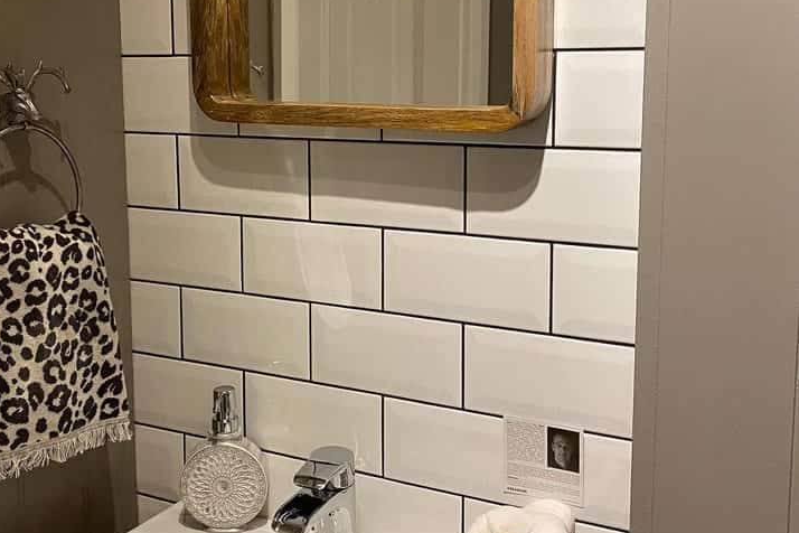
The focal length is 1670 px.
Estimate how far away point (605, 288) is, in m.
1.837
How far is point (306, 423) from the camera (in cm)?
207.1
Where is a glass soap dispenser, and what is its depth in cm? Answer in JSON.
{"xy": [225, 471], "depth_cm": 206.7}
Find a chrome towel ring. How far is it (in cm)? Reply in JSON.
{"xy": [20, 120], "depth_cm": 200.1}
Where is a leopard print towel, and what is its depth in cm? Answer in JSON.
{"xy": [39, 347], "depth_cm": 193.8}
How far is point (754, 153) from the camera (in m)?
1.736
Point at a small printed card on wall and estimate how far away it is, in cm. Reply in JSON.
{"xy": [544, 461], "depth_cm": 189.9}
